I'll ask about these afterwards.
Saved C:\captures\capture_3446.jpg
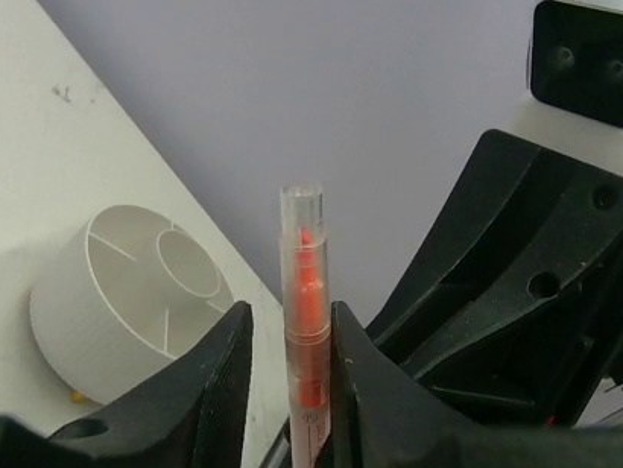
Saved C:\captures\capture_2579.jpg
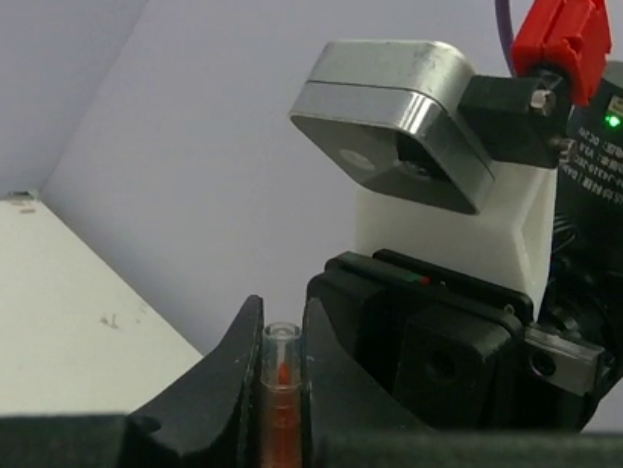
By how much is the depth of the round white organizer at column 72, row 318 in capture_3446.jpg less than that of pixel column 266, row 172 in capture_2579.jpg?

43.2 cm

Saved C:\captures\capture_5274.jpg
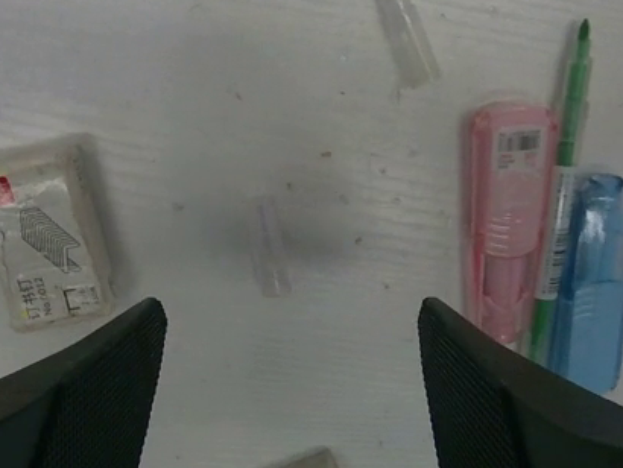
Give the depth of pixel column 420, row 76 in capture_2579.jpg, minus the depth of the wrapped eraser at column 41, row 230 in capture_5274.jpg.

-4.9 cm

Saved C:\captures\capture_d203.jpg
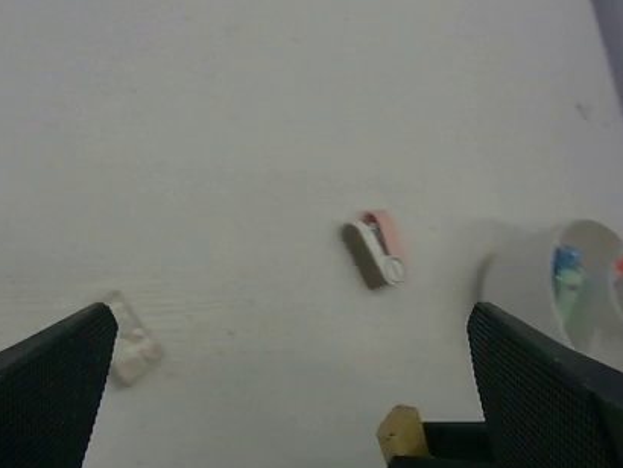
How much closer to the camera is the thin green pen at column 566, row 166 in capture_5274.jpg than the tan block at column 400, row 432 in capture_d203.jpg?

8.0 cm

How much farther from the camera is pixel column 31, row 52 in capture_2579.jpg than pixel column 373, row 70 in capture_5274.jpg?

57.1 cm

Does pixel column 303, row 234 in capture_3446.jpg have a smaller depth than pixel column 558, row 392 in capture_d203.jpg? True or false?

False

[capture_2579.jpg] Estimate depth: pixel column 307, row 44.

Around 81.0 cm

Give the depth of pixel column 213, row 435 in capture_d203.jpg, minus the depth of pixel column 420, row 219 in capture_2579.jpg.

22.8 cm

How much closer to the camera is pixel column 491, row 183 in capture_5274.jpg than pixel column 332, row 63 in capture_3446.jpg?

55.1 cm

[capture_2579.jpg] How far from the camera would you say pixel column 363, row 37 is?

Around 78.1 cm

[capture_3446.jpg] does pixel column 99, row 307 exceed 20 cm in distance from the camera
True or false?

True

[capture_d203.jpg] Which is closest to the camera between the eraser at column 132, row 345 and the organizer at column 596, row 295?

The eraser

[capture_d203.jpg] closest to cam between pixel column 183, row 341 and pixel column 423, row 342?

Pixel column 183, row 341

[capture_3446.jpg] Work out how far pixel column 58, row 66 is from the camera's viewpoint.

Around 71.6 cm

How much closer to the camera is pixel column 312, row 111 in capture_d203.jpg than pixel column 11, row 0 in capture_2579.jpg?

16.9 cm

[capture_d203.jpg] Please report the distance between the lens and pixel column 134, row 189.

Around 40.9 cm

